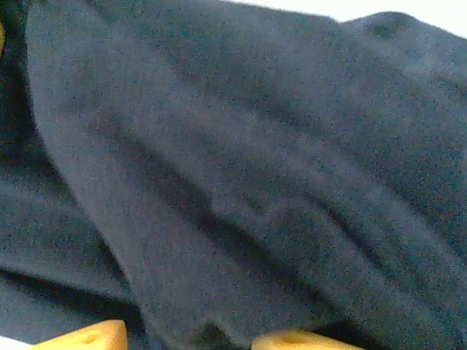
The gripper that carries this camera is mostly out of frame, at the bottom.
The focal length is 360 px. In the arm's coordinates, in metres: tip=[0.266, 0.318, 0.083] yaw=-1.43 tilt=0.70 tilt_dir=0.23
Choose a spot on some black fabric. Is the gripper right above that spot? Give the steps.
Black fabric: pixel (230, 172)
Spot straight below the gripper: (190, 338)
Error right in the image ≈ 0.011 m
Error up in the image ≈ 0.041 m
Image right, in the arm's axes = (cos(yaw), sin(yaw)) = (cos(-1.43), sin(-1.43)) = (0.140, -0.990)
Image up, in the arm's axes = (-sin(yaw), cos(yaw)) = (0.990, 0.140)
Move = error right * image right + error up * image up = 0.011 * (0.140, -0.990) + 0.041 * (0.990, 0.140) = (0.042, -0.005) m
Goal = tip + move = (0.266, 0.318) + (0.042, -0.005) = (0.308, 0.313) m
Length of the move = sqrt(0.042^2 + (-0.005)^2) = 0.042 m
Lined up (within 0.02 m)? 0.042 >= 0.02, so no
